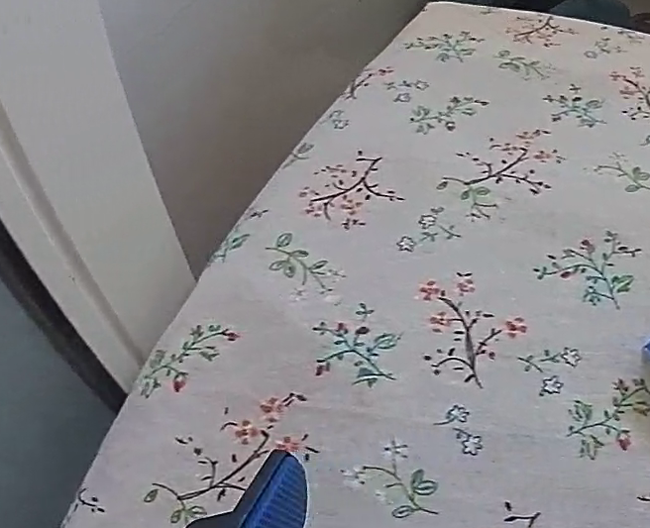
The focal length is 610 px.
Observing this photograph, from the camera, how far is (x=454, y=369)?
0.27 meters

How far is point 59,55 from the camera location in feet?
0.67

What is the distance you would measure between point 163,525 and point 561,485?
0.17m

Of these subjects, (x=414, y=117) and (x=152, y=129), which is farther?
(x=152, y=129)

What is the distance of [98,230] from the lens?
255 millimetres

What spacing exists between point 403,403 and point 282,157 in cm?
42.5

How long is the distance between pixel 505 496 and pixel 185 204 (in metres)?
0.37

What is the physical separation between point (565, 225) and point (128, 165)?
0.22 meters

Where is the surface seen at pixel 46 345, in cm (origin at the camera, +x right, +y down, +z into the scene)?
(-13.4, 3.4, 26.6)

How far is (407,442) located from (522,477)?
0.05 metres

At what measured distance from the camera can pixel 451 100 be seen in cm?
38.2

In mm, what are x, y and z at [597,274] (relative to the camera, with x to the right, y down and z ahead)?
(137, 5, 286)

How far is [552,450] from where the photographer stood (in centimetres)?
23.6

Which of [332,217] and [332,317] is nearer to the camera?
[332,317]

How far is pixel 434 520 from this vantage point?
0.23 m

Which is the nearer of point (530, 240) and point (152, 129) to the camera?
point (530, 240)

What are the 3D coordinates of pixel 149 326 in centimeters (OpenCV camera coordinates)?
(-9.3, 3.0, 30.8)

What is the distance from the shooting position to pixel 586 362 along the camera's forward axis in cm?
26.0

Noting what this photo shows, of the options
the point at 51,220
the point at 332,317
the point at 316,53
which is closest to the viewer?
the point at 51,220

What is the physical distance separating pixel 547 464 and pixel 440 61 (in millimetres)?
286

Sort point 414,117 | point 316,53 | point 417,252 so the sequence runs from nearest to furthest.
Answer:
point 417,252 → point 414,117 → point 316,53

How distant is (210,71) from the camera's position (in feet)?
1.58

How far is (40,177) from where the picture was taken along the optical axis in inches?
8.37
